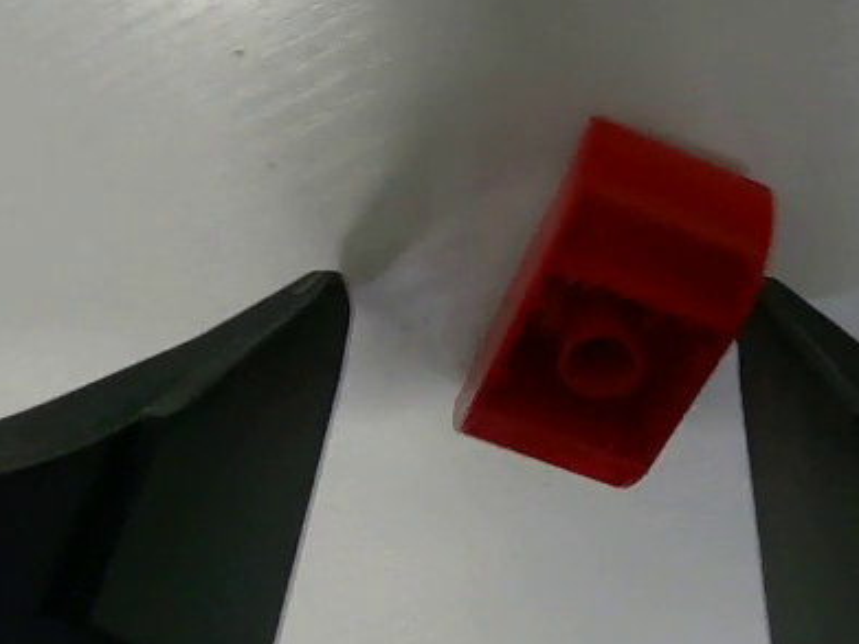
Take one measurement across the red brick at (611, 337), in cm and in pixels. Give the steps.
Actual size ≈ 5.6 cm
Edges: (554, 464), (696, 154)
Size in pixels = sqrt((696 - 554)^2 + (464 - 154)^2) = 341 px
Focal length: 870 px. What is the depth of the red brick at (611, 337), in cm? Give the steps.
Distance from the camera = focal length * actual size / size in pixels = 870 * 5.6 / 341 = 14.3 cm
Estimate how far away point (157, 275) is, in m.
0.16
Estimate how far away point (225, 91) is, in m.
0.14
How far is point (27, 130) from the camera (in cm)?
14.4
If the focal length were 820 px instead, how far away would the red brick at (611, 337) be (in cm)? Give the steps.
Distance from the camera = focal length * actual size / size in pixels = 820 * 5.6 / 341 = 13.5 cm
